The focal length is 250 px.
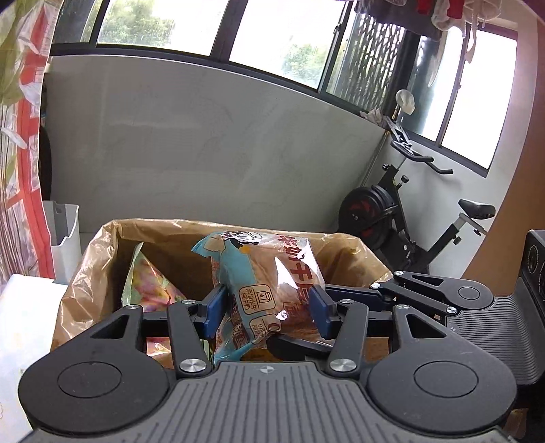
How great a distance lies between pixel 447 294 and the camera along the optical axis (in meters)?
0.133

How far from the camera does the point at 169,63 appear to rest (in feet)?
3.192

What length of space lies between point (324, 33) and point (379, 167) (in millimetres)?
1091

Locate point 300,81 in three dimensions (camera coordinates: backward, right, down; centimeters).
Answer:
(-145.4, 20.6, -98.2)

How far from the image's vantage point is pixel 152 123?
1102 mm

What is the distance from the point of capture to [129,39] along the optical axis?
2.924 feet

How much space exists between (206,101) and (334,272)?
1.181 m

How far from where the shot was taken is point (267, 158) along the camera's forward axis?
1.502 metres

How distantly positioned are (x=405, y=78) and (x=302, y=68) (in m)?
1.026

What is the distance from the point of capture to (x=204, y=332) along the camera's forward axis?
0.097 m

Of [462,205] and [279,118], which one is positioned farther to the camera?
[279,118]

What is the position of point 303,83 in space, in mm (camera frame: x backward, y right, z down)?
(-1471, 230, -971)

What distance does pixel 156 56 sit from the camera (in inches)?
38.42

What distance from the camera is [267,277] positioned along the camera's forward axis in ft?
0.467

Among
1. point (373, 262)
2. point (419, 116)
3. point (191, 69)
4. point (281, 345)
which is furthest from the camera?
point (419, 116)

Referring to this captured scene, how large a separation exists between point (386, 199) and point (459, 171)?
56.3 centimetres

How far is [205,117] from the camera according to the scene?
1207 mm

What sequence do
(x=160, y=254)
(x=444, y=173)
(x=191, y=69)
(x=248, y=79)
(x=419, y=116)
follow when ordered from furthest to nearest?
1. (x=419, y=116)
2. (x=444, y=173)
3. (x=248, y=79)
4. (x=191, y=69)
5. (x=160, y=254)

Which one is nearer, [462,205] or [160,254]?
[160,254]

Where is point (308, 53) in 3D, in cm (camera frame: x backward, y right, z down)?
(-136.0, 25.9, -116.2)

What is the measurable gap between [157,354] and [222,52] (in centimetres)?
149.6

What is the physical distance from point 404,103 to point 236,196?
4.880 ft

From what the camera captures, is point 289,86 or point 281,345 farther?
point 289,86
